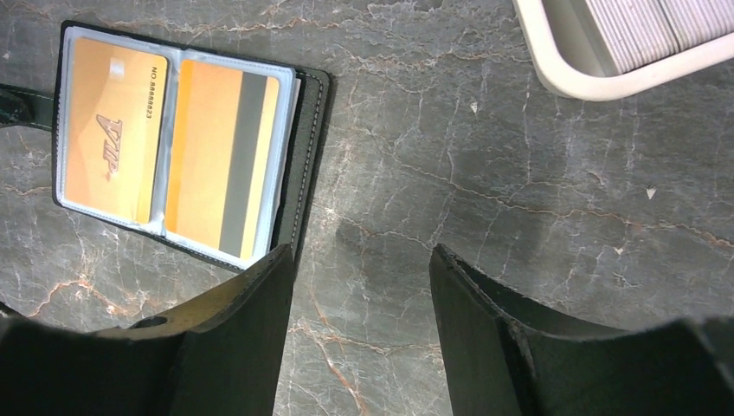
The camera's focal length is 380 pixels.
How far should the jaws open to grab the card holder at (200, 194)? 9.8cm
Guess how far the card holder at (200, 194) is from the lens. 18.2cm
